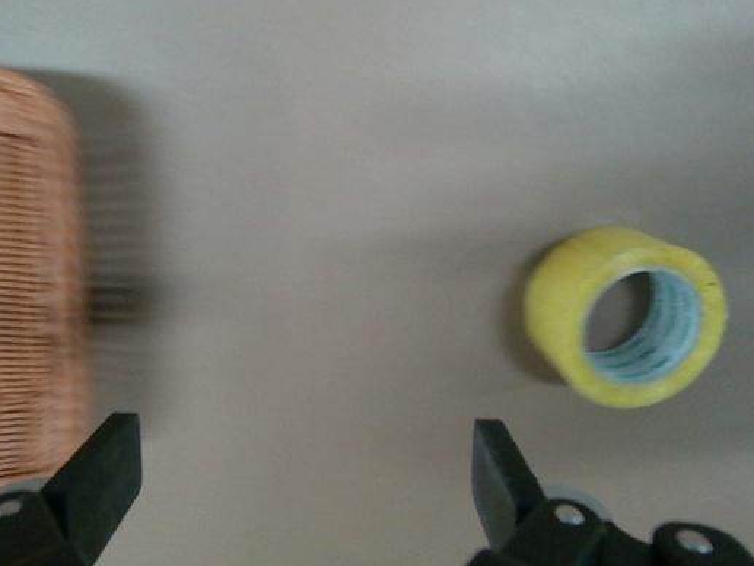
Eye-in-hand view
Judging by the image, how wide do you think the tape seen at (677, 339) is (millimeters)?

122 millimeters

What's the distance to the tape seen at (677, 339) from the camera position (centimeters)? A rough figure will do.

37 centimeters

